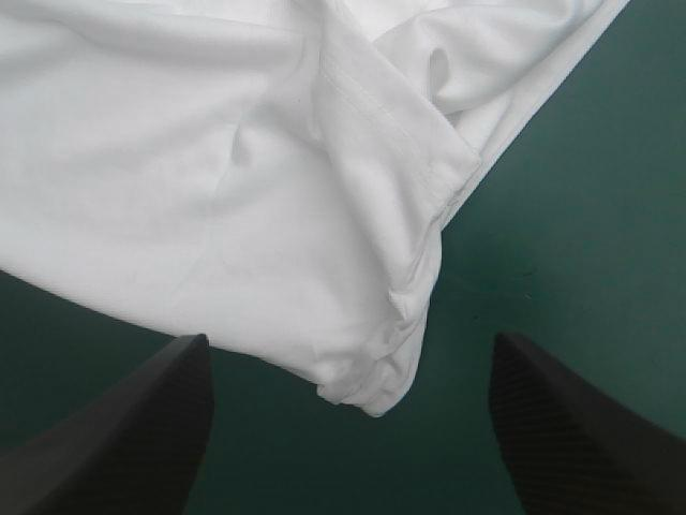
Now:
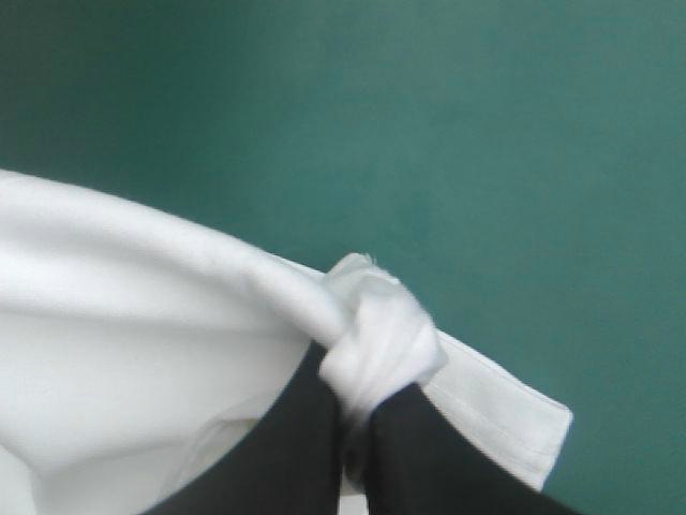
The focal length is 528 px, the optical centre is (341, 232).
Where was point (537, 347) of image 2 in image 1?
out of view
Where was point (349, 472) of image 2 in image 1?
on the gripper
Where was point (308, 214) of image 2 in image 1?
out of view
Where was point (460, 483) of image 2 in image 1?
on the gripper
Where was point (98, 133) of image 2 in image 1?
out of view
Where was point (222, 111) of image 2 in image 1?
out of view
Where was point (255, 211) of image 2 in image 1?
out of view
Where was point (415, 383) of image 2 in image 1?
on the gripper
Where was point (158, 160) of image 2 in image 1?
out of view
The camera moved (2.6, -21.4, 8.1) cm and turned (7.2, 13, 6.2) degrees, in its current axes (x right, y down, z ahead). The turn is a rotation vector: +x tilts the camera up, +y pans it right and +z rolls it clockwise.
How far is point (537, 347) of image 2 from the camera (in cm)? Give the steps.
Same point in image 1: out of view, so can't triangulate
Depth ≈ 19.3 cm
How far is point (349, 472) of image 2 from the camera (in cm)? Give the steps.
Same point in image 1: it moves with the camera, so can't triangulate
Depth ≈ 10.4 cm
